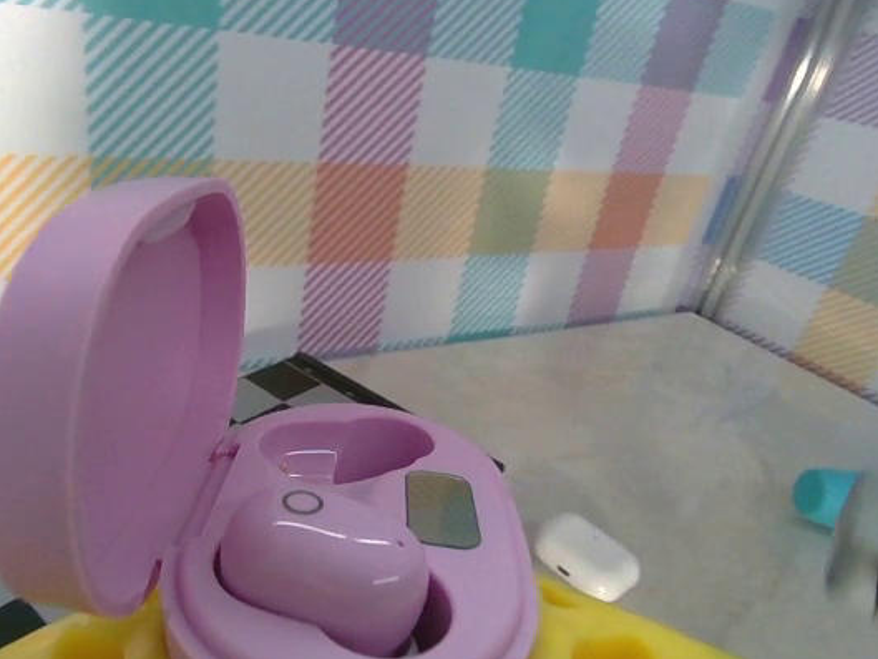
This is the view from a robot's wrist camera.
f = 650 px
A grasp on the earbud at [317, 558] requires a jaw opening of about 1.3 cm.
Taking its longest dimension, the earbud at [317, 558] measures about 2.0 cm.
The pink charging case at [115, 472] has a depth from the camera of 7.6 cm.
